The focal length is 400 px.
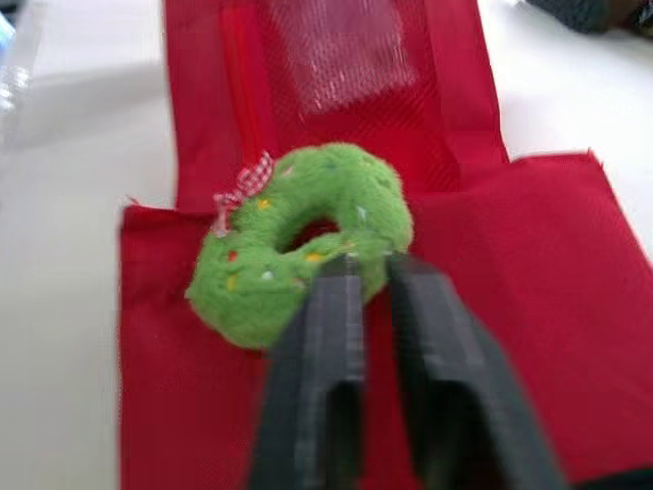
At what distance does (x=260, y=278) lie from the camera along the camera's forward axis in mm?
107

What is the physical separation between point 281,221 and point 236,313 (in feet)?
0.109

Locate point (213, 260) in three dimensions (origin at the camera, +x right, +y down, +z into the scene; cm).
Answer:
(-3.3, 0.5, 11.7)

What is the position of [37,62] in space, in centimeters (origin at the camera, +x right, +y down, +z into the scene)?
(-26.8, -16.6, 36.5)

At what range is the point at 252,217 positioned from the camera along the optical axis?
12.5 centimetres

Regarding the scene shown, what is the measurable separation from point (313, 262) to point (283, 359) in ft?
0.154

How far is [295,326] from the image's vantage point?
68 millimetres

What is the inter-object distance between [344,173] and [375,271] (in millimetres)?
36

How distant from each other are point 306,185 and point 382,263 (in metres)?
0.038

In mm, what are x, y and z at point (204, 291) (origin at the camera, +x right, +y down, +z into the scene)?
(-35, 13, 113)

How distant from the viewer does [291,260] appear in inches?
4.34

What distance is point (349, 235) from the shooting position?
113mm

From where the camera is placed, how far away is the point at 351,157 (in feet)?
0.427

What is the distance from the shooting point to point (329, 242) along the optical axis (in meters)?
0.113

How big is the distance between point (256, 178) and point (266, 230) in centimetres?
2.0

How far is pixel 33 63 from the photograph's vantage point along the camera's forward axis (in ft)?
1.198

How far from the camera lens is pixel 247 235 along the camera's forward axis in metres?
0.121
